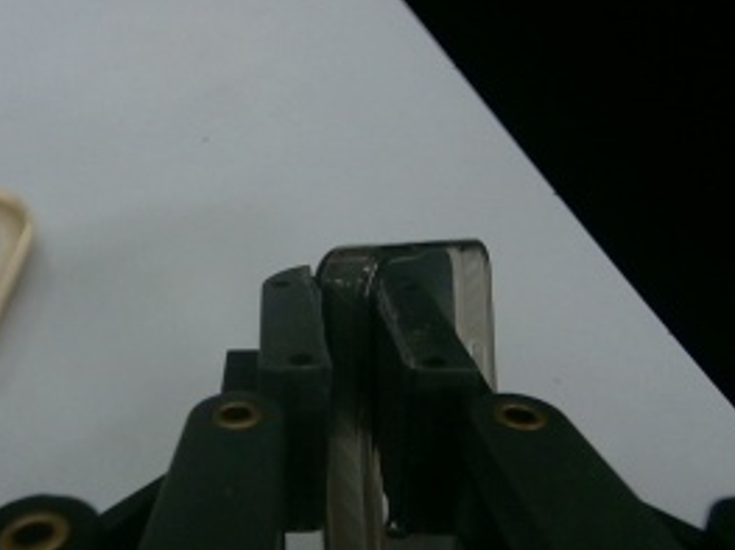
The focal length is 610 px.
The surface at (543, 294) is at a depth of 15.2 in.
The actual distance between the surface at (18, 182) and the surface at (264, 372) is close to 8.0 in.
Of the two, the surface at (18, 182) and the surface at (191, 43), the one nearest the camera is the surface at (18, 182).
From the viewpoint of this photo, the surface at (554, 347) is 14.4 in away.
